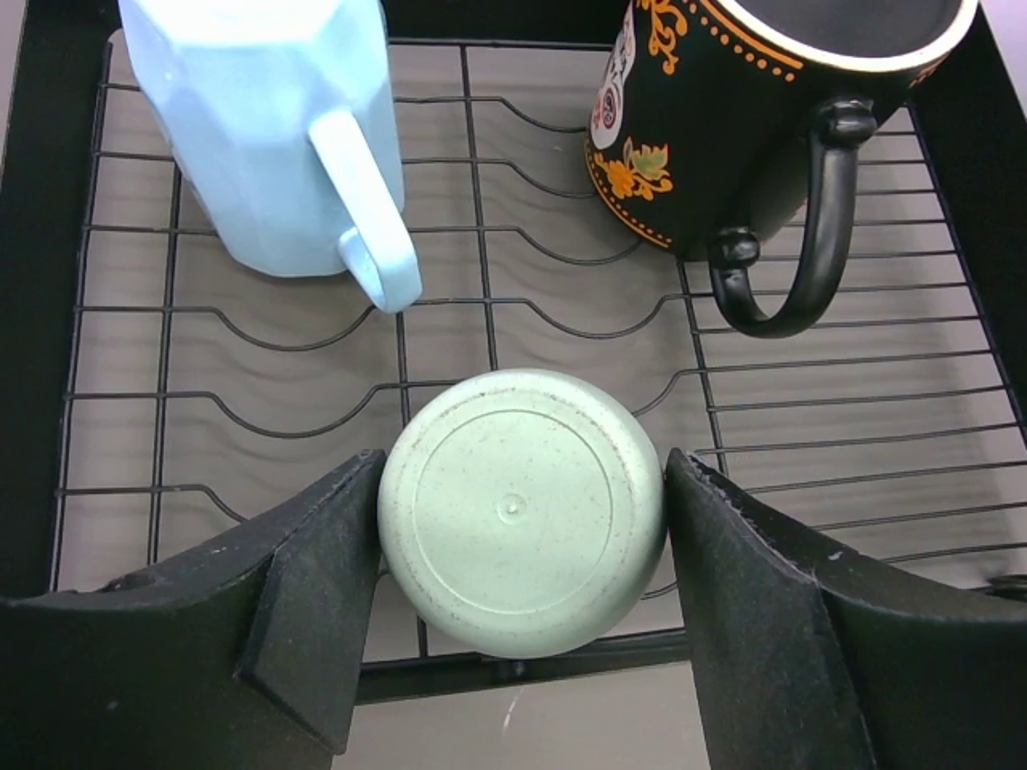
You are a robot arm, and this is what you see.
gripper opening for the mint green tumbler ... 6 cm.
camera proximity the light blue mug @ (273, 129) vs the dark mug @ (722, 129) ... The light blue mug.
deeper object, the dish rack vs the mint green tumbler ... The dish rack.
